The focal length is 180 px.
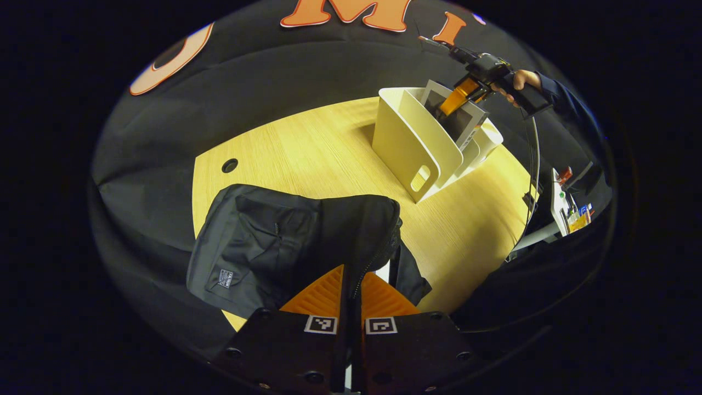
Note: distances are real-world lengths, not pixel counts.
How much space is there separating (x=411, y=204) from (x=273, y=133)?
1.552 ft

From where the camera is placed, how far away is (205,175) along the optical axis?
41.9cm

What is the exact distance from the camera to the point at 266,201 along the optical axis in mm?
312

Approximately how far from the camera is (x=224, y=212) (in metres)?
0.29

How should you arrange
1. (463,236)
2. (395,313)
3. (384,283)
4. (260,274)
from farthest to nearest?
(463,236)
(260,274)
(384,283)
(395,313)

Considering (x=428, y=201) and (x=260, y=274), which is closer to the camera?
(x=260, y=274)

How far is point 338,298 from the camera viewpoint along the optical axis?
3.65 inches

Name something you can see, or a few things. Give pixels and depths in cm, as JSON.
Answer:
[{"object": "black schoolbag", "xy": [274, 247], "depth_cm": 28.8}, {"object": "wooden table", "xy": [307, 142], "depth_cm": 46.9}, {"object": "book", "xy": [466, 123], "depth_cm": 27.2}, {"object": "white bookshelf", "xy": [408, 145], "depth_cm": 31.2}]

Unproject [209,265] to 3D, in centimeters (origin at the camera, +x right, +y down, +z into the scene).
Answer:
(-27.0, 14.3, 24.1)

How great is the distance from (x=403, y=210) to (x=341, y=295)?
31.5 centimetres

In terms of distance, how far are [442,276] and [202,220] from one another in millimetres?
606

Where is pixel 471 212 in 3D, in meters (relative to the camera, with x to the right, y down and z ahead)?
(0.329, 0.033, 0.379)

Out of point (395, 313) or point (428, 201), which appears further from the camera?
point (428, 201)

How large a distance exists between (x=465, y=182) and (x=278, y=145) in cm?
55.8

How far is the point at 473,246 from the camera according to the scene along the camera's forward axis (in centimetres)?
33.5

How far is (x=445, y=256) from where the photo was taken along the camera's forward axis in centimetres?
32.7

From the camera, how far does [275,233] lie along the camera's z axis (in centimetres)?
29.7

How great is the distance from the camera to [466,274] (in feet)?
1.00
